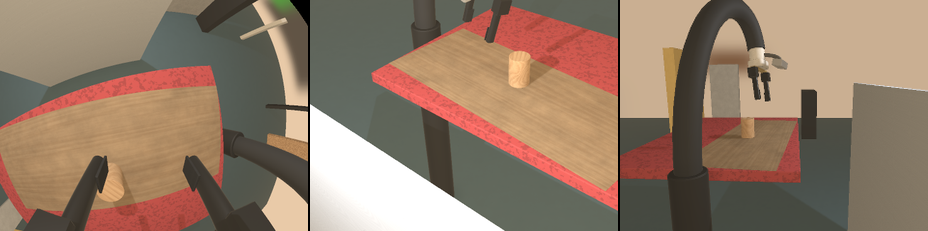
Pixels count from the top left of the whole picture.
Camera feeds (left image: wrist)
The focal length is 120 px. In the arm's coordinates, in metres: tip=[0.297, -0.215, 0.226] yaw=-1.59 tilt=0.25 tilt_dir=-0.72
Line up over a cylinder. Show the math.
Cylinder: at (112, 184)
Going straight down, the gripper lands at: (130, 135)
Gap right in the picture ≈ -0.039 m
Gap up in the picture ≈ -0.074 m
Picture right, in the arm's axes = (cos(yaw), sin(yaw)) = (cos(-1.59), sin(-1.59)) = (-0.019, -1.000)
Picture up, in the arm's axes = (-sin(yaw), cos(yaw)) = (1.000, -0.019)
Move = gap right × picture right + gap up × picture up = -0.039 × (-0.019, -1.000) + (-0.074) × (1.000, -0.019) = (-0.073, 0.040) m
Target = tip + move = (0.297, -0.215) + (-0.073, 0.040) = (0.224, -0.175) m
Length of the move = √((-0.073)² + 0.040²) = 0.083 m
Lined up before moving (within 0.02 m)? 0.083 ≥ 0.02, so no
